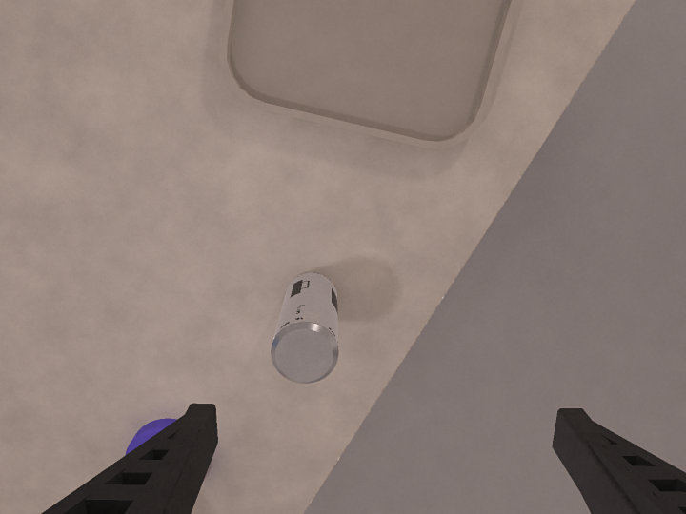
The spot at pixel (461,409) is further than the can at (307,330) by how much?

~1.112 metres

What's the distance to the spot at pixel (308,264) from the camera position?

~0.495 metres

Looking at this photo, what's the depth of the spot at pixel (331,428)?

~0.548 metres

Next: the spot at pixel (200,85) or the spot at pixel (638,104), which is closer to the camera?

the spot at pixel (200,85)

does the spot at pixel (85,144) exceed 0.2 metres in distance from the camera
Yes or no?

yes

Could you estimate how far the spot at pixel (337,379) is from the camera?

~0.531 metres

